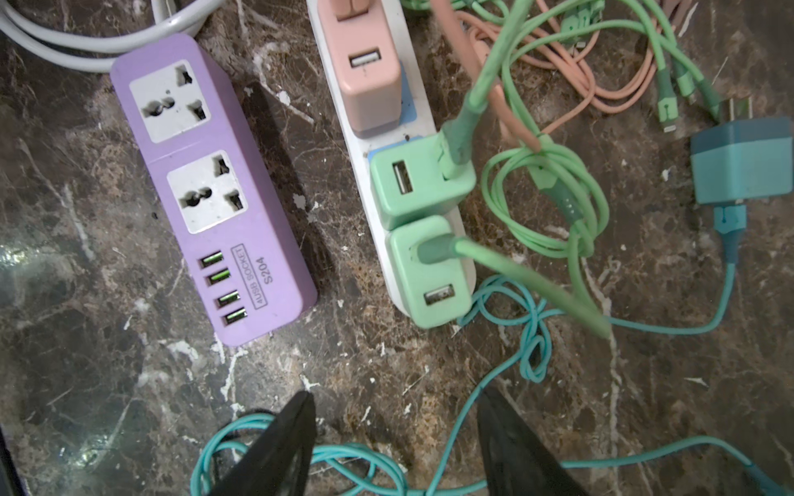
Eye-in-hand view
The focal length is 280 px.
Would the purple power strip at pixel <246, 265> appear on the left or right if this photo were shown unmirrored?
left
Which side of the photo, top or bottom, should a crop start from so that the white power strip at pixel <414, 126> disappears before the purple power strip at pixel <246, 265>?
top
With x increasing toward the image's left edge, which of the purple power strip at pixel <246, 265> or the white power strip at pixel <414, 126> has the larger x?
the purple power strip
